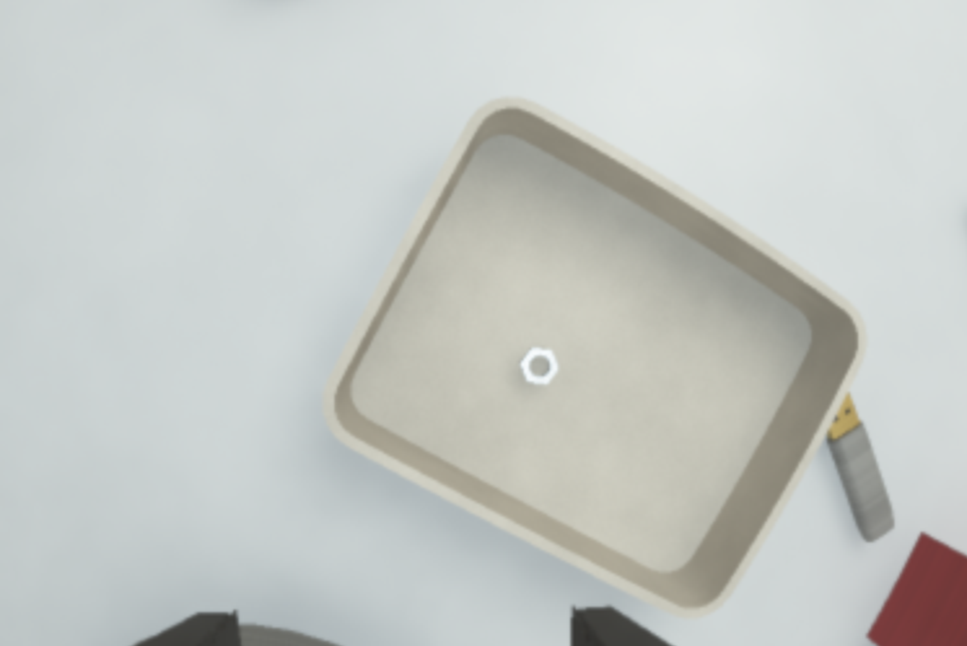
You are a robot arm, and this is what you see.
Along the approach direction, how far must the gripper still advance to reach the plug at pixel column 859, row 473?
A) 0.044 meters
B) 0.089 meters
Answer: B
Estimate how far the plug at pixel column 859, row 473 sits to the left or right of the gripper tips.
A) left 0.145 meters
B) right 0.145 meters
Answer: B
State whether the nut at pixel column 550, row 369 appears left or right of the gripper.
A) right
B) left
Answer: A
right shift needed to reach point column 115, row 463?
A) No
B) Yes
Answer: A
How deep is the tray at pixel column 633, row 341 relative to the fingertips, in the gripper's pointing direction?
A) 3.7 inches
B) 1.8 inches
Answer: A
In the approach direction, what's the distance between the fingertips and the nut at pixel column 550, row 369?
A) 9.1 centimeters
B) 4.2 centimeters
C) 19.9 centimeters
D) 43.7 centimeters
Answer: A
